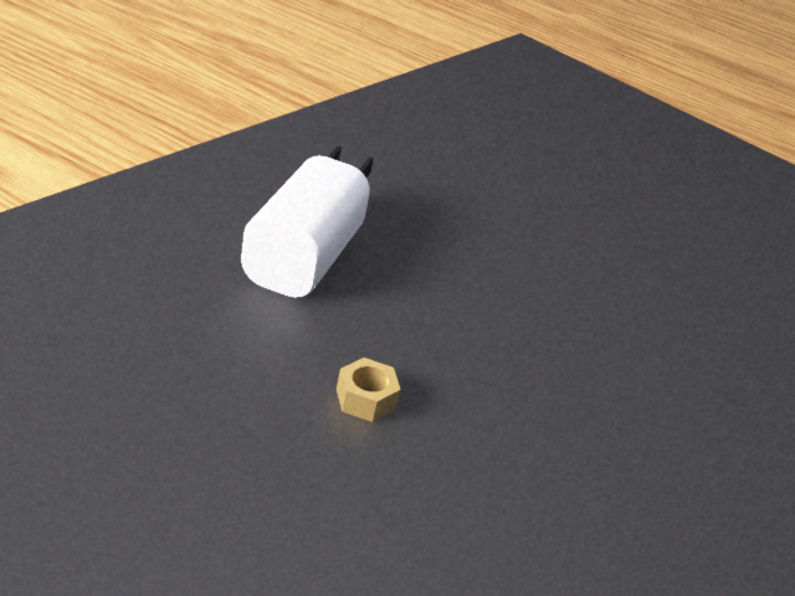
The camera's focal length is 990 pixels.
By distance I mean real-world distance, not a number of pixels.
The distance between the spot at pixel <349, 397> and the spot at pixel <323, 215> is 0.07 meters.
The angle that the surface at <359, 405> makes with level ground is 90°.
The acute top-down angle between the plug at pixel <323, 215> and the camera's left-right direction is 71°.
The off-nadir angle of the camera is 53°.
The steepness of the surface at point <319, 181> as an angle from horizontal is 0°.
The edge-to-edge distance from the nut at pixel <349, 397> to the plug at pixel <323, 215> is 0.04 meters.
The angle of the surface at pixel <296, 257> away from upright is 0°.
